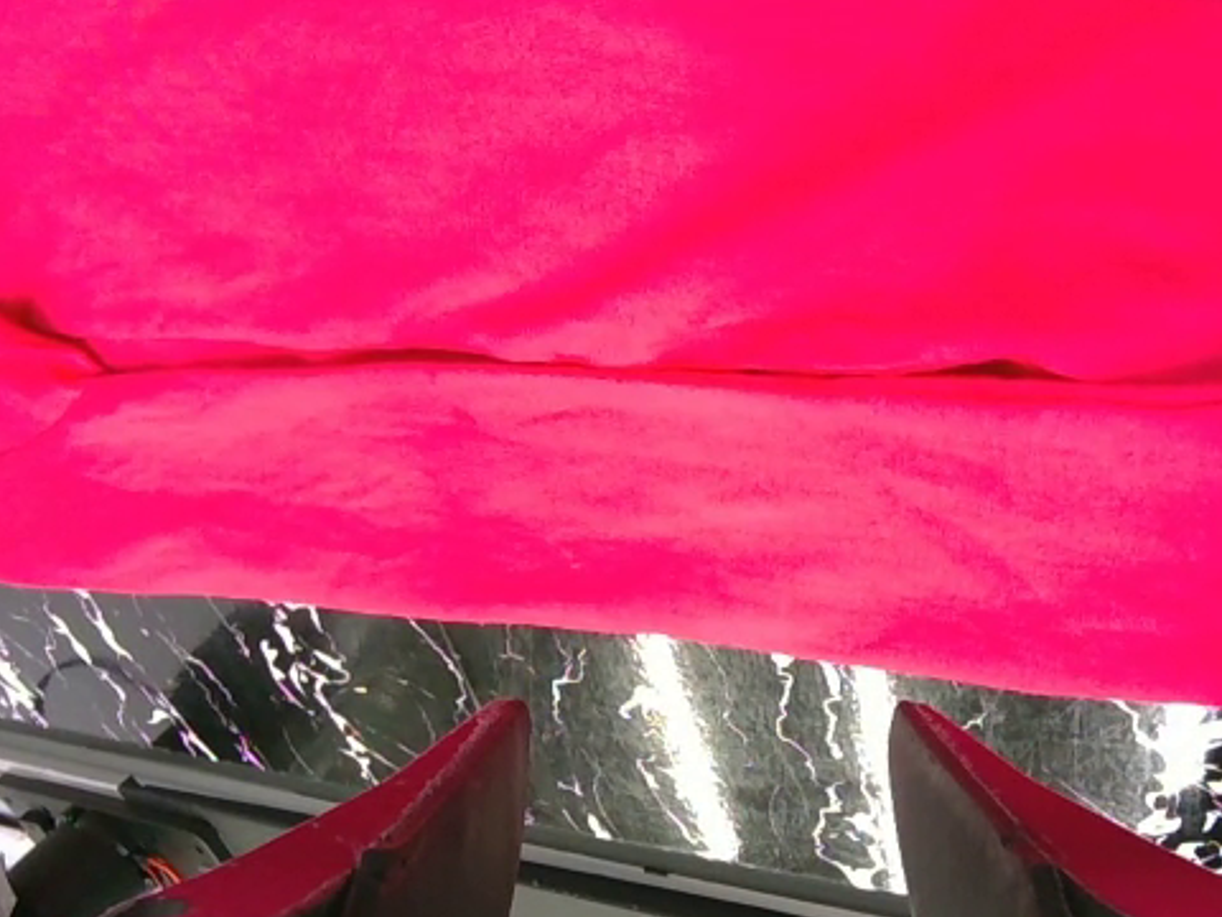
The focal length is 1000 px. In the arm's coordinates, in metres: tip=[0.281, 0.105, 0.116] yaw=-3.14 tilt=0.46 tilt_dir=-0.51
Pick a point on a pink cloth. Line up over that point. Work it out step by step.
Pink cloth: pixel (994, 324)
Where the gripper would land: (885, 432)
Gap right in the image ≈ 0.020 m
Gap up in the image ≈ 0.028 m
Image right, in the arm's axes = (cos(yaw), sin(yaw)) = (cos(-3.14), sin(-3.14)) = (-1.000, -0.002)
Image up, in the arm's axes = (-sin(yaw), cos(yaw)) = (0.002, -1.000)
Move = gap right × image right + gap up × image up = 0.020 × (-1.000, -0.002) + 0.028 × (0.002, -1.000) = (-0.020, -0.028) m
New position = tip + move = (0.281, 0.105) + (-0.020, -0.028) = (0.261, 0.077) m
Distance to move = √((-0.020)² + (-0.028)²) = 0.034 m
Lined up already (within 0.02 m)? 0.034 ≥ 0.02, so no
